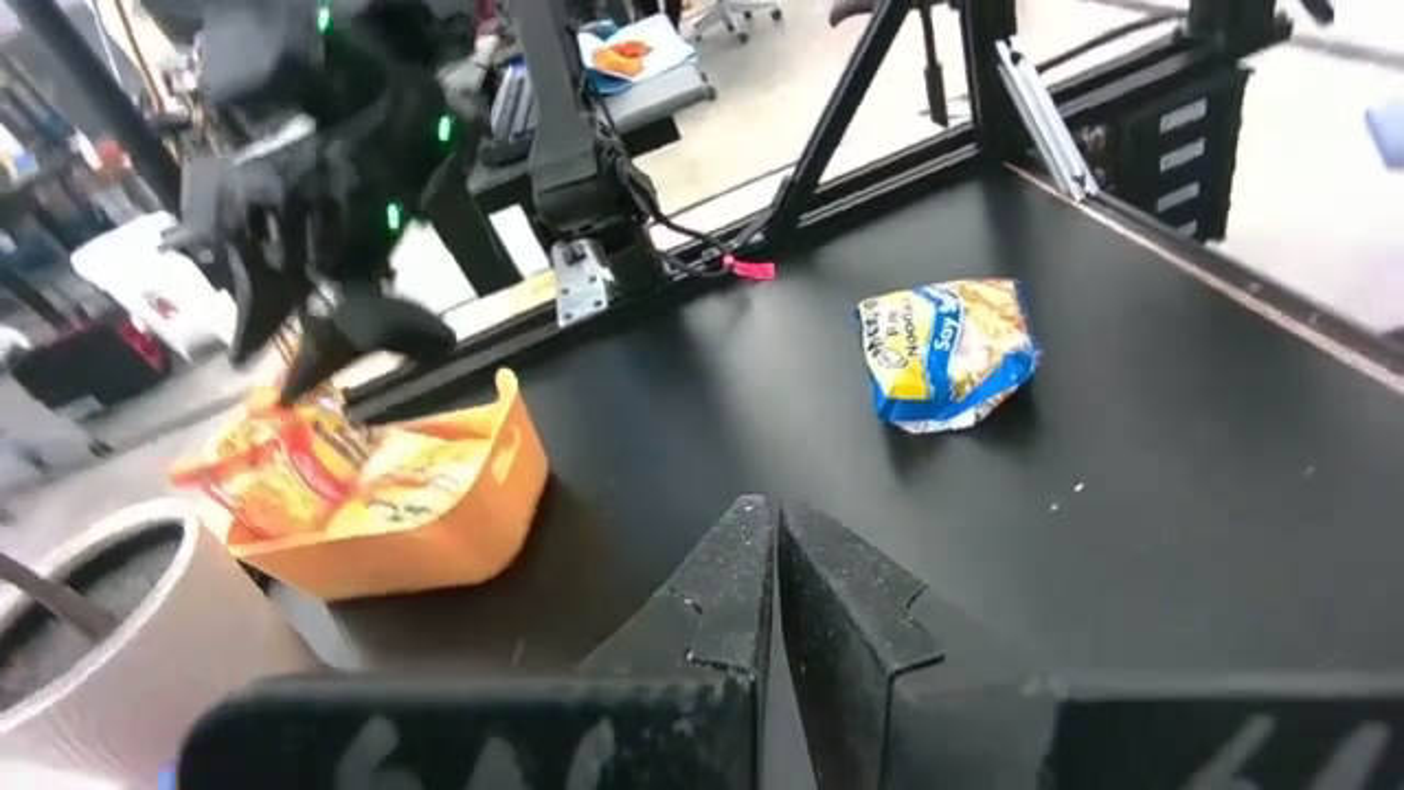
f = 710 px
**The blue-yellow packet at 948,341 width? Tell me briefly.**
Maybe 3.7 in.

